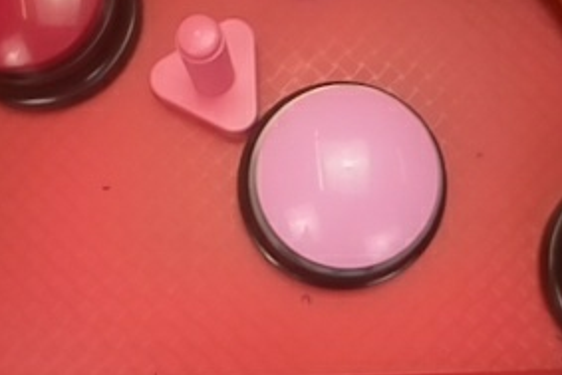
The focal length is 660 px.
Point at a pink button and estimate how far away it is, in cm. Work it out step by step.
Location: (344, 183)
Opposite edges: (343, 84), (343, 284)
Span in pixels = 284 - 84 = 200 px
Physical span ~ 7.8 cm
Depth = focal length * physical span / span in pixels = 660 * 7.8 / 200 = 25.7 cm
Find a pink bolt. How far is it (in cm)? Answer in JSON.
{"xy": [203, 44], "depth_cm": 22.8}
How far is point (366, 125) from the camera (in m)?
0.25
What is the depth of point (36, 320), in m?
0.28
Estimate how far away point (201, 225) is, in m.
0.28
